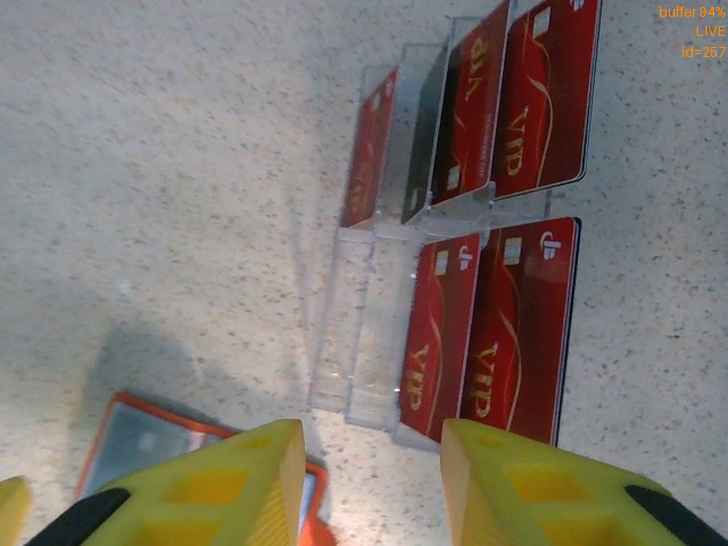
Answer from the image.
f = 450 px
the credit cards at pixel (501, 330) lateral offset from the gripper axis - 5.2cm to the right
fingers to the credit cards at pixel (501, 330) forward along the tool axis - 8.1cm
